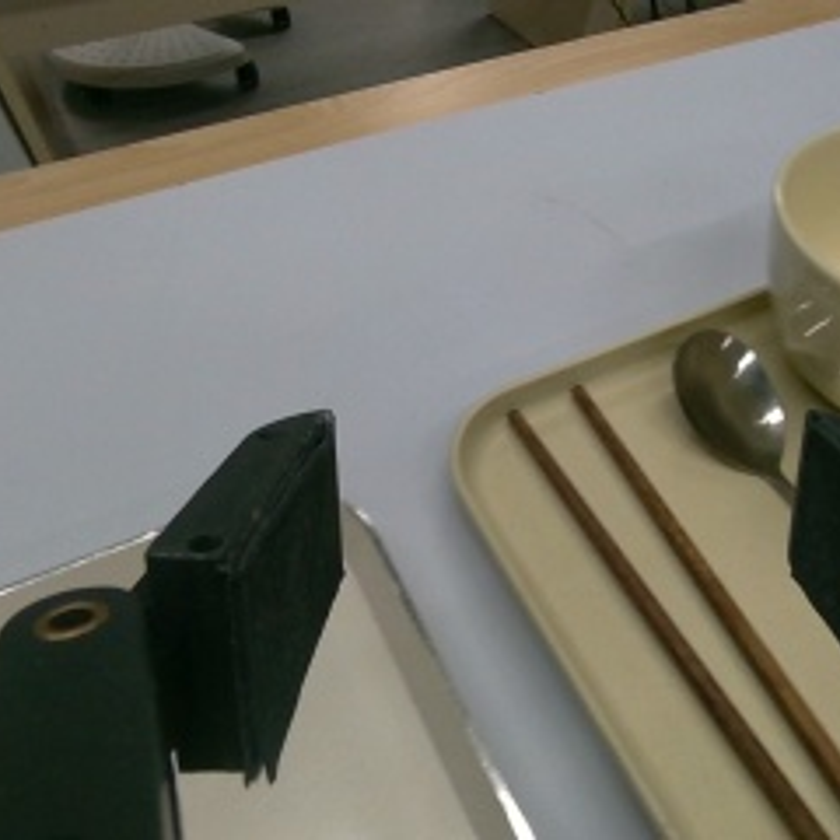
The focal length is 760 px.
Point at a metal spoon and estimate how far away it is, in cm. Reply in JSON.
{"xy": [726, 393], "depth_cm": 24.1}
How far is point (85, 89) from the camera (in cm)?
172.2
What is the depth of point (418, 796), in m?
0.180
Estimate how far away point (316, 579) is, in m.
0.088
